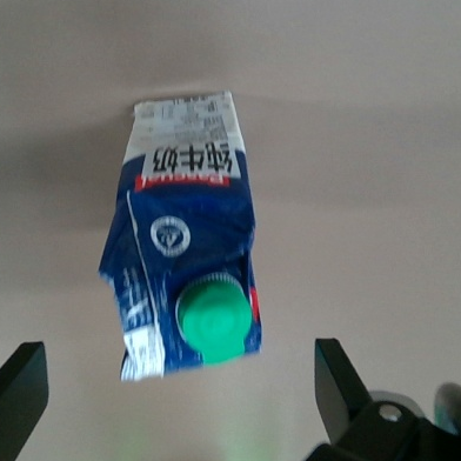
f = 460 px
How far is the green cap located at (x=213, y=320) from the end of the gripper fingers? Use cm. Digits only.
2.4
